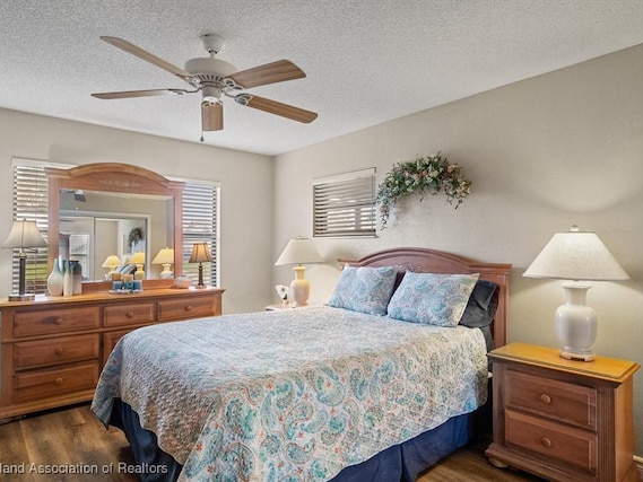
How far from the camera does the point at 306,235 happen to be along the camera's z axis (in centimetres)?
486

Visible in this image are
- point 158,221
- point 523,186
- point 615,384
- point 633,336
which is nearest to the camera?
point 615,384

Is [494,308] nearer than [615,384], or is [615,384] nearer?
[615,384]

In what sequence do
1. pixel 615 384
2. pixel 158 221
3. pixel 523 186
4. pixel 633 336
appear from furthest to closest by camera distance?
pixel 158 221 > pixel 523 186 > pixel 633 336 > pixel 615 384

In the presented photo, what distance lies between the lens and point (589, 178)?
8.58 ft

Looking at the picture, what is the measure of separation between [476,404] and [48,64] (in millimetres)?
3569

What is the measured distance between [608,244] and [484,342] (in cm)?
99

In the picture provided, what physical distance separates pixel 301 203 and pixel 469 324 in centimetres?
269

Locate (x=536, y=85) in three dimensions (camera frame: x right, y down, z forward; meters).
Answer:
(1.52, -1.11, 2.87)

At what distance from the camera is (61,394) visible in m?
3.33

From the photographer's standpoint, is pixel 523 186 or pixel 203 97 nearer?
pixel 203 97

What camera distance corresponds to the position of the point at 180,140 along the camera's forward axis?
4.58m

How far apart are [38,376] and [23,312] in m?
0.53

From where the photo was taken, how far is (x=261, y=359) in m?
2.01

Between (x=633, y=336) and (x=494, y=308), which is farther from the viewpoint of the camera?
(x=494, y=308)

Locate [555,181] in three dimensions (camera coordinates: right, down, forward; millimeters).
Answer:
(1603, -410, 2770)

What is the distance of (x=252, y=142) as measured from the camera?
466cm

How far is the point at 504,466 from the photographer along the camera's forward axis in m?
2.42

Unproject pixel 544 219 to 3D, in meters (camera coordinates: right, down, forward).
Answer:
(1.55, -0.15, 2.82)

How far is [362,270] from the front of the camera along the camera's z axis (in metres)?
3.63

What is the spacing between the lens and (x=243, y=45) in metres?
2.41

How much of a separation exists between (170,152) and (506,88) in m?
3.40

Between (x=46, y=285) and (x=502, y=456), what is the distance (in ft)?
12.9
